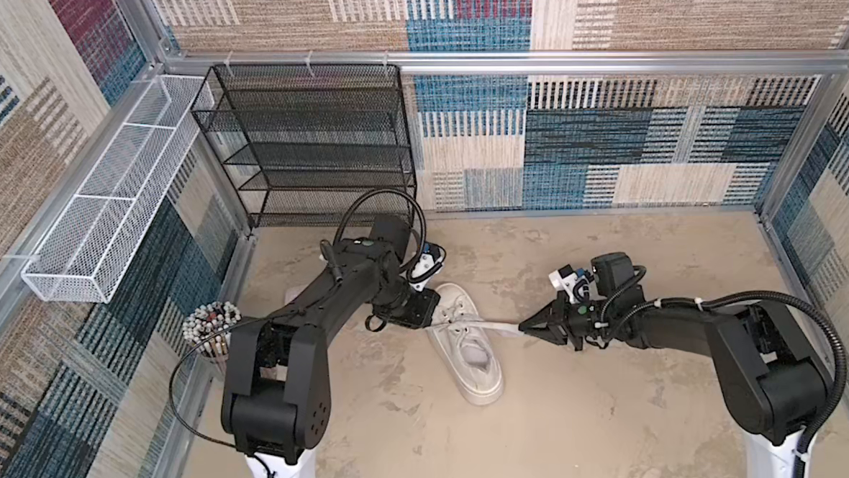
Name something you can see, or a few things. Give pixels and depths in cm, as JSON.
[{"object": "black mesh shelf rack", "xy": [302, 146], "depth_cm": 111.9}, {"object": "white wire mesh tray", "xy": [106, 221], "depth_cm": 75.0}]
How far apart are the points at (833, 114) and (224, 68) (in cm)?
110.9
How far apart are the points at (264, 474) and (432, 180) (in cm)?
75.2
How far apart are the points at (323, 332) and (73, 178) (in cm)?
47.4
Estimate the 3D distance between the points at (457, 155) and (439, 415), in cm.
53.1
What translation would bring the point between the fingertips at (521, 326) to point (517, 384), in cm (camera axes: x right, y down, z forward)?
-0.6, 10.2, -0.1
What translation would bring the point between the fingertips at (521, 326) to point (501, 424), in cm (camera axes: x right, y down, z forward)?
-3.6, 16.2, -4.1
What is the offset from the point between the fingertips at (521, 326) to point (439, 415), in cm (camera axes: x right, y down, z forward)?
-14.2, 14.9, -3.1
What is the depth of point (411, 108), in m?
1.06
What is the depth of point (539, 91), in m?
1.04
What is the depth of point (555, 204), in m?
1.26
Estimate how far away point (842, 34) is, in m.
0.95
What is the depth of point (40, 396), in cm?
69.8
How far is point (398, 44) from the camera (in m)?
0.95
